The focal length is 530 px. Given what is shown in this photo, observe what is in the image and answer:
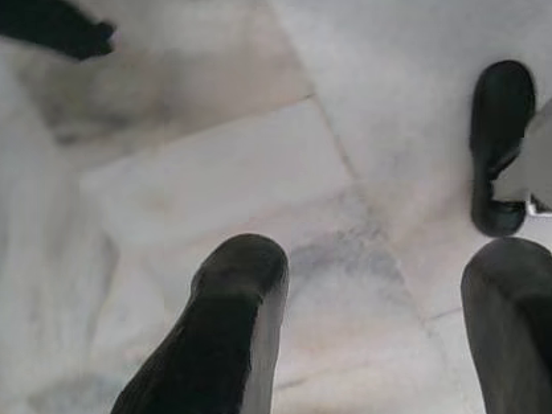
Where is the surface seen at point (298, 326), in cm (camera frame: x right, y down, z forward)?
(2.9, 14.8, 64.9)

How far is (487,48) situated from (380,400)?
1.429ft

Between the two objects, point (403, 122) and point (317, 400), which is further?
point (317, 400)

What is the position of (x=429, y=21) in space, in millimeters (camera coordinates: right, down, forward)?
(164, -197, 562)

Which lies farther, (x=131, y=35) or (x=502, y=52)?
(x=131, y=35)

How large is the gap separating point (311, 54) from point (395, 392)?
1.368ft

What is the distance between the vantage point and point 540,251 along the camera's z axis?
0.295 ft

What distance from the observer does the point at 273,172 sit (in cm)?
62.0

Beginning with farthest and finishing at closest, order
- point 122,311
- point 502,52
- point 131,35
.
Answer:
point 122,311 → point 131,35 → point 502,52

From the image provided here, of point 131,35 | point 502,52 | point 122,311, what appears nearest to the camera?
point 502,52

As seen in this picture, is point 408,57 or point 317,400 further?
point 317,400

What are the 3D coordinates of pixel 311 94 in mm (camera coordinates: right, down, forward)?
(41, -124, 598)

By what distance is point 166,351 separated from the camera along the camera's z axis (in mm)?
66

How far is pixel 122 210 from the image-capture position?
2.179ft

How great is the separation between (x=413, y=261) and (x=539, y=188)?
270 millimetres

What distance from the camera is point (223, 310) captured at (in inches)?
2.86

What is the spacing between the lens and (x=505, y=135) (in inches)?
21.12

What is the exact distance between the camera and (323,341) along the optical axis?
0.647 m

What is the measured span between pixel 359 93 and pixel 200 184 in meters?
0.211

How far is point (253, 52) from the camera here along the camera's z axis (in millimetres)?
602

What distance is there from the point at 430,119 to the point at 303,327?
29.0cm

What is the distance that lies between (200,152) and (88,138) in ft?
0.449

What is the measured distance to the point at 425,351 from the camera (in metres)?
0.625
